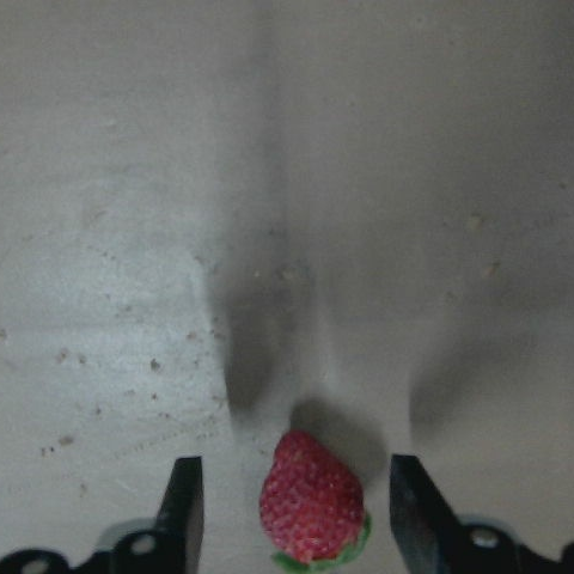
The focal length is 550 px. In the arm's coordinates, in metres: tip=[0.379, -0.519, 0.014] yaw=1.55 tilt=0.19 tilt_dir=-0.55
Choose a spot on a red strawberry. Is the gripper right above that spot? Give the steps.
Red strawberry: at (315, 519)
Spot straight below the gripper: (297, 491)
Gap right in the image ≈ 0.005 m
Gap up in the image ≈ 0.000 m
Image right, in the arm's axes = (cos(yaw), sin(yaw)) = (cos(1.55), sin(1.55)) = (0.021, 1.000)
Image up, in the arm's axes = (-sin(yaw), cos(yaw)) = (-1.000, 0.021)
Move = gap right × image right + gap up × image up = 0.005 × (0.021, 1.000) + 0.000 × (-1.000, 0.021) = (0.000, 0.005) m
Target = tip + move = (0.379, -0.519) + (0.000, 0.005) = (0.379, -0.514) m
Distance to move = √(0.000² + 0.005²) = 0.005 m
Lined up (within 0.02 m)? 0.005 < 0.02, so yes
